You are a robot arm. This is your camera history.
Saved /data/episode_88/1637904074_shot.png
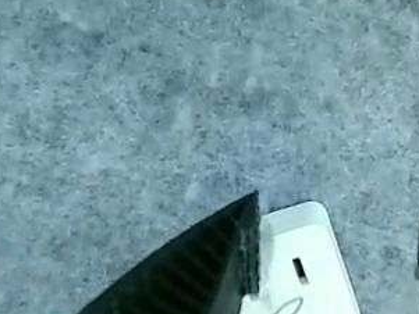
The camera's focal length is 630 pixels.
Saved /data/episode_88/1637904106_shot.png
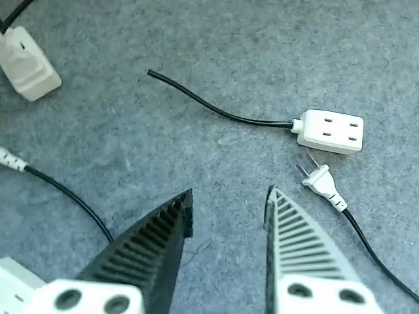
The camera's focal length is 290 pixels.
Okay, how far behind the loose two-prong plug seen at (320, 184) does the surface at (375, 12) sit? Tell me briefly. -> I'd say 1.8 inches.
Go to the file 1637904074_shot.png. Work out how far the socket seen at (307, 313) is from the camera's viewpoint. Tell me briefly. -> It's roughly 5.7 inches from the lens.
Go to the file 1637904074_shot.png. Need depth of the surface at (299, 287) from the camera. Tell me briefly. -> Approximately 5.6 inches.
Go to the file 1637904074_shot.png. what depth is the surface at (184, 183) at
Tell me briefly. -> 6.2 inches or so.
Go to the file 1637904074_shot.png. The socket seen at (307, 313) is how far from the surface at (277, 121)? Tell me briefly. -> About 1.8 inches, straight-line.
